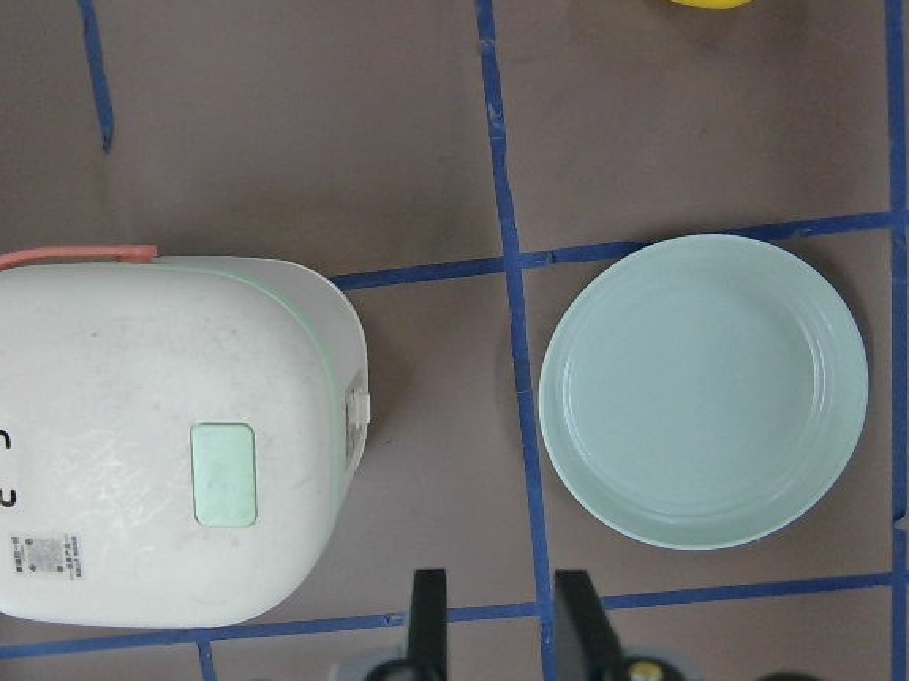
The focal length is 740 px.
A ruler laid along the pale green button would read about 0.04 m.
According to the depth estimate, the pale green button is 0.30 m from the camera.
